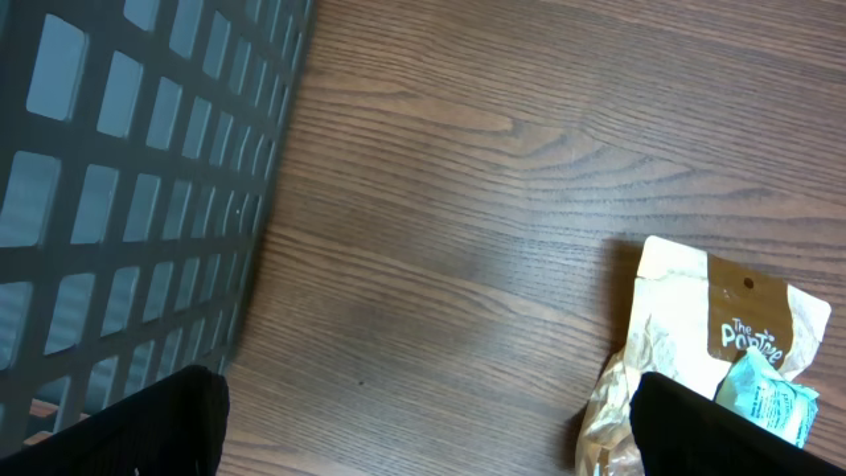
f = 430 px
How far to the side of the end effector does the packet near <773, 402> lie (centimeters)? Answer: 19.5 right
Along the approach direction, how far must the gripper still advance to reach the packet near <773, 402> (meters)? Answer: 0.102
